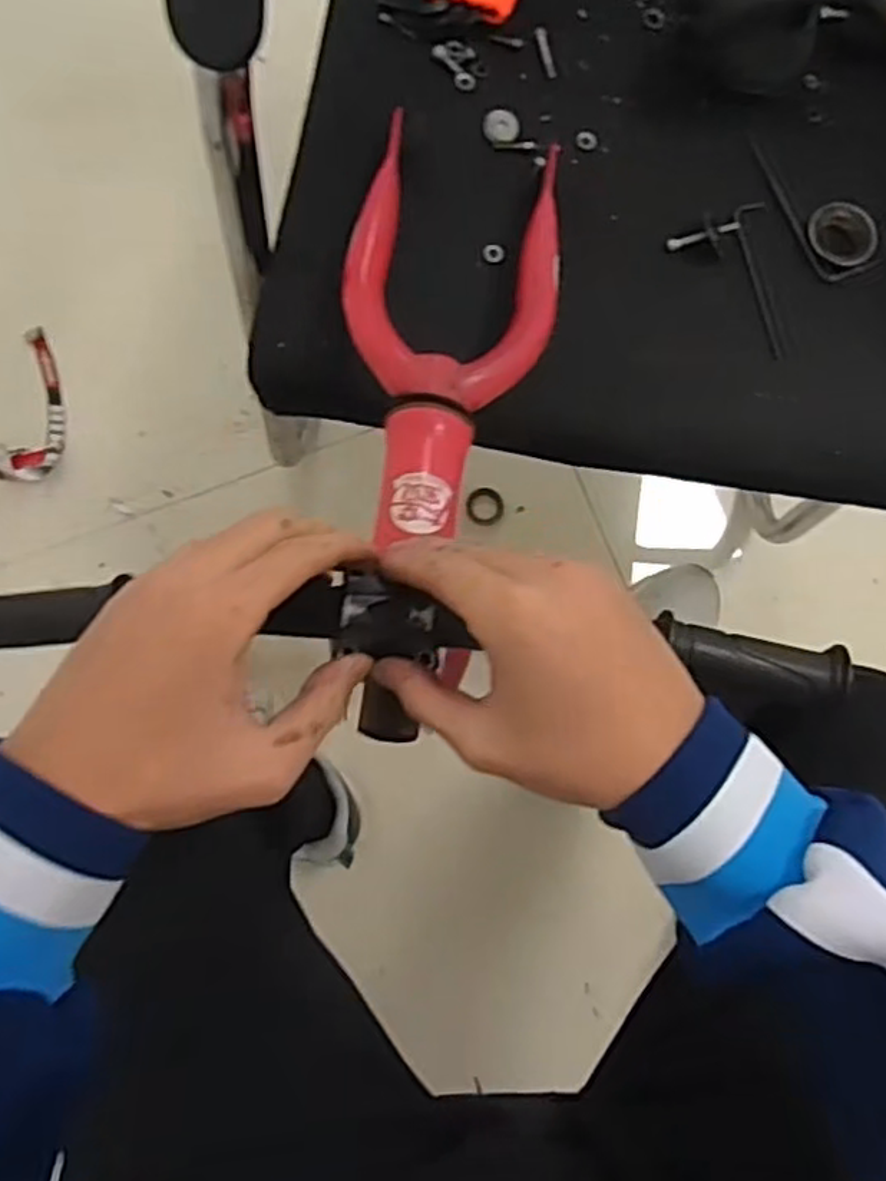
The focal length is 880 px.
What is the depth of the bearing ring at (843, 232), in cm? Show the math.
Endpoints: (806, 237), (880, 237)
Physical size ≈ 5.0 cm
Size in pixels = 880 − 806 = 74 px
Distance from the camera = focal length × physical size / size in pixels = 880 × 5.0 / 74 = 59.5 cm
